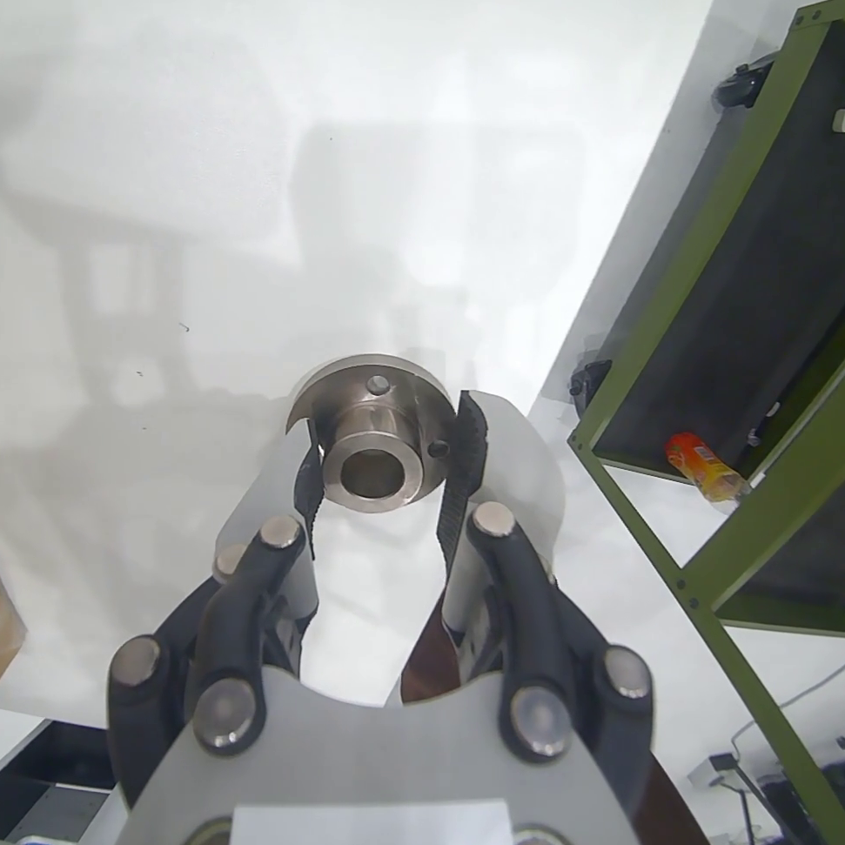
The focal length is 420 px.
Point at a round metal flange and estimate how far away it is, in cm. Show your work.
Position in the image: (383, 415)
Edges: (337, 361), (417, 499)
Size in the image = √((417 - 337)² + (499 - 361)²) = 160 px
Actual size ≈ 4.5 cm
Distance from the camera = focal length · actual size / size in the image = 420 · 4.5 / 160 = 11.8 cm
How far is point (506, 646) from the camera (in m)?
0.066
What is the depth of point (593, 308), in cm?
72.1
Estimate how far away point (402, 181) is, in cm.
9.7
